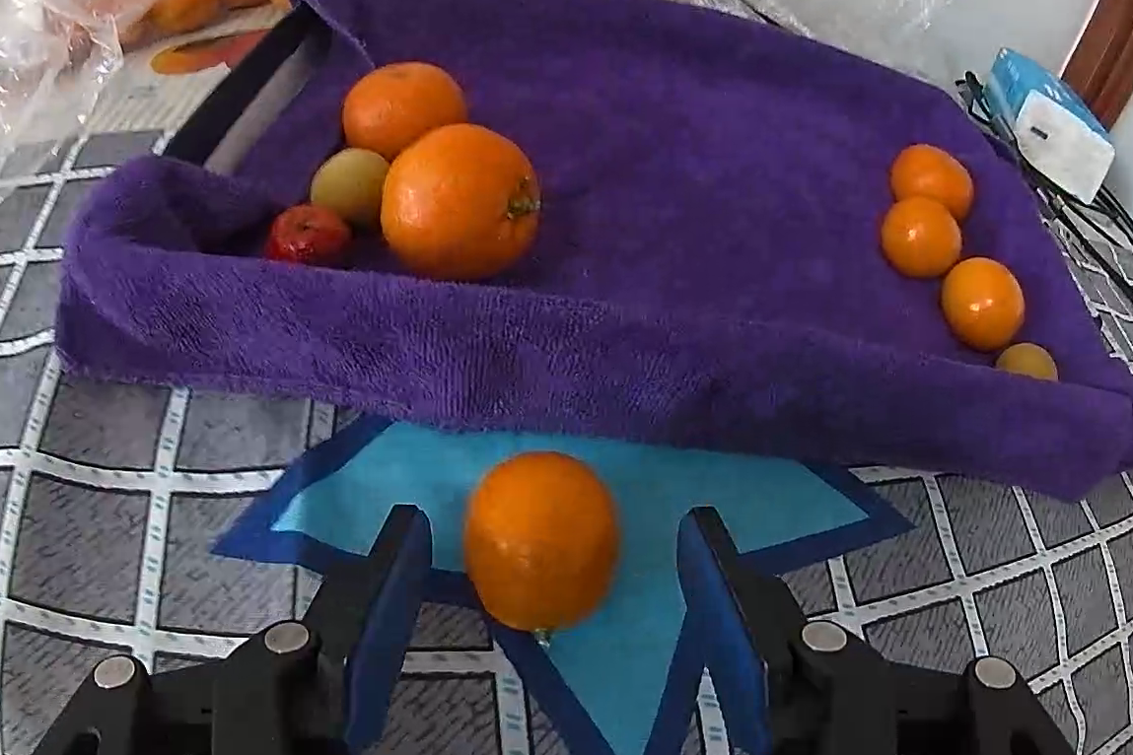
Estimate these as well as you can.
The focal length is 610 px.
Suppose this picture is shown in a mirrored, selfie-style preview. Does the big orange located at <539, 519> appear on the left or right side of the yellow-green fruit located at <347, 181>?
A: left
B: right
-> A
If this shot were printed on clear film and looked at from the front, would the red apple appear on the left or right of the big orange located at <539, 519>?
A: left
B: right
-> A
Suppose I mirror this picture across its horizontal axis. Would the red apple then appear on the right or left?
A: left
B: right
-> A
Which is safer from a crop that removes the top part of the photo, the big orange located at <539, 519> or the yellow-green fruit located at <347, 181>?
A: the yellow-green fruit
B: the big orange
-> B
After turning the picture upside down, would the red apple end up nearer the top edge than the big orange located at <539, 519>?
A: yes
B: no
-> B
